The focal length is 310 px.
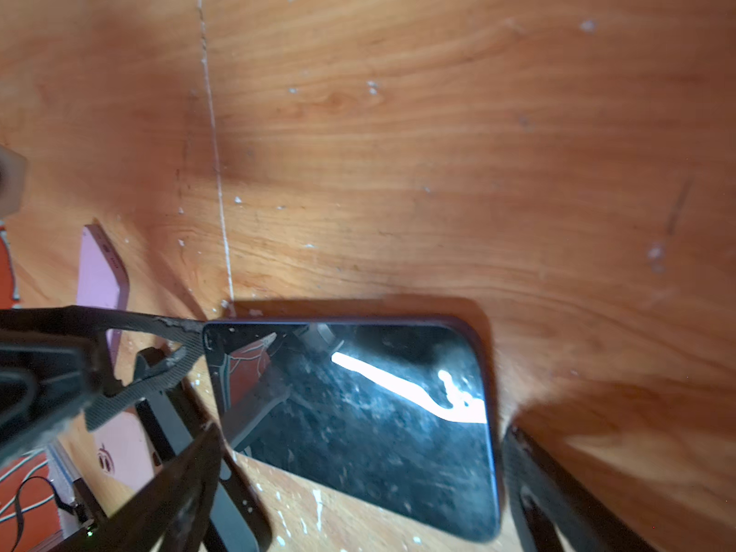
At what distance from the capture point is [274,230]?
138mm

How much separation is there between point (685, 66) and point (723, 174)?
0.073 feet

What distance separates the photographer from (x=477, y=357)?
0.312 ft

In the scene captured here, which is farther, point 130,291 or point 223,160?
point 130,291

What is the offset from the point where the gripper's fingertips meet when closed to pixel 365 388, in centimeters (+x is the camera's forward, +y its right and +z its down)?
(2.0, 0.2, -0.9)

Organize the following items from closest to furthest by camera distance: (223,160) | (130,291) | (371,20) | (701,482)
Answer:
1. (701,482)
2. (371,20)
3. (223,160)
4. (130,291)

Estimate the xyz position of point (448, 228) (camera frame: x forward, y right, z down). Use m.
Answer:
(0.097, 0.025, -0.014)

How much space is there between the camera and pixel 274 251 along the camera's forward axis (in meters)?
0.141

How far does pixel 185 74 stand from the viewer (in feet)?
0.505

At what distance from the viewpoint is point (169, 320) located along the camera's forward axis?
0.181m

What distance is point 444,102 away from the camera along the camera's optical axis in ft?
0.297

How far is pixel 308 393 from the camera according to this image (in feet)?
0.433

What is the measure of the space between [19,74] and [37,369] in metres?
0.399

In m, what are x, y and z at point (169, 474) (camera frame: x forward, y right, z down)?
(0.074, -0.047, 0.044)

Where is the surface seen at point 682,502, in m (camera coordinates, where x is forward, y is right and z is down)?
(0.078, 0.076, 0.051)

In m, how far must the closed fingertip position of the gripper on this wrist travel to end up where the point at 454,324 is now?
0.045

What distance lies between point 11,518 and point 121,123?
2.660 ft

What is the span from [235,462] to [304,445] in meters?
0.084

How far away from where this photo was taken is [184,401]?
0.206 meters

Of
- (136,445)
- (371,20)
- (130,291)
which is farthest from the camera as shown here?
(136,445)

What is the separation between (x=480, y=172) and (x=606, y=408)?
68 mm

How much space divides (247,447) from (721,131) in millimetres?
203

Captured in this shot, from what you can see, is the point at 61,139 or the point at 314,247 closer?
the point at 314,247

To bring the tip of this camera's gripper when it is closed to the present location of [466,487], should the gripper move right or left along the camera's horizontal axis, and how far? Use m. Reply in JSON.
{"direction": "right", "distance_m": 0.035}

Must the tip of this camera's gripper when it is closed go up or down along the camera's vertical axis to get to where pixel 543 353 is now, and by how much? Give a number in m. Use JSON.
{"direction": "up", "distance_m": 0.028}

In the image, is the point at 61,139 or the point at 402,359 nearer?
the point at 402,359

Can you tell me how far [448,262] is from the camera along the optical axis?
99 mm
